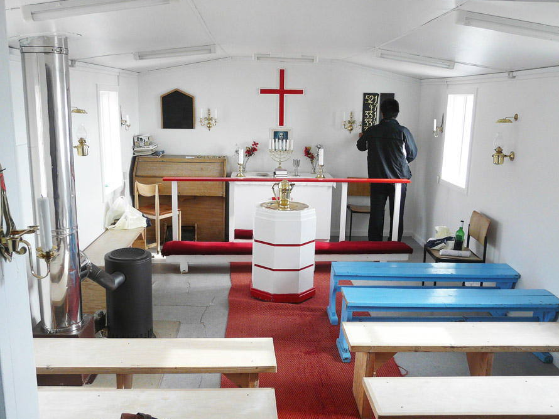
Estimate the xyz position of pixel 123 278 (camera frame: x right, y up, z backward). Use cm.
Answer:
(-114, -50, -365)

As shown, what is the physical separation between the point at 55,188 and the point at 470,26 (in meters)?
2.68

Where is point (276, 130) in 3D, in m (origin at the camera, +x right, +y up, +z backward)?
(-0.04, 1.16, -7.34)

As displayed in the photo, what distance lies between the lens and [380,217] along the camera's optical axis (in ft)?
20.4

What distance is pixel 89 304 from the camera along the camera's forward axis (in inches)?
170

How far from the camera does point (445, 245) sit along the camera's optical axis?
16.9 feet

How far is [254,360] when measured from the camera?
2682 millimetres

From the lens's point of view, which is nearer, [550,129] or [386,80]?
[550,129]

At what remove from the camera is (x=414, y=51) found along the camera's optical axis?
463 centimetres

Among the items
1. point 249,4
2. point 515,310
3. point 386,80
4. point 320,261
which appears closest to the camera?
point 249,4

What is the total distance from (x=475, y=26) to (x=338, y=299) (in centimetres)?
291

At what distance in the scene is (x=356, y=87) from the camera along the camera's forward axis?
725cm

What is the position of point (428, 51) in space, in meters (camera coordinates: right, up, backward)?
(1.32, 1.40, -4.43)

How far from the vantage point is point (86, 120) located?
5.05 m

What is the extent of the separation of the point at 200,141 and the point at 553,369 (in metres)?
5.32

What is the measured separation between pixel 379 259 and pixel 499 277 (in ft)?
4.99

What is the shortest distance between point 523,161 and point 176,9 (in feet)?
10.5

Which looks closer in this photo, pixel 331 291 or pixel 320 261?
pixel 331 291

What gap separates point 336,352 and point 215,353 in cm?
141

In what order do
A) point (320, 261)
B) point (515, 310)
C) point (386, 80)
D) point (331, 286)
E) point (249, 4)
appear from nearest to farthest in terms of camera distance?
point (249, 4), point (515, 310), point (331, 286), point (320, 261), point (386, 80)

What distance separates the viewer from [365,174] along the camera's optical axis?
7535 mm

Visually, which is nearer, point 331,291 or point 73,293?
point 73,293

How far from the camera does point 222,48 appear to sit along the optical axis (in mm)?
5423
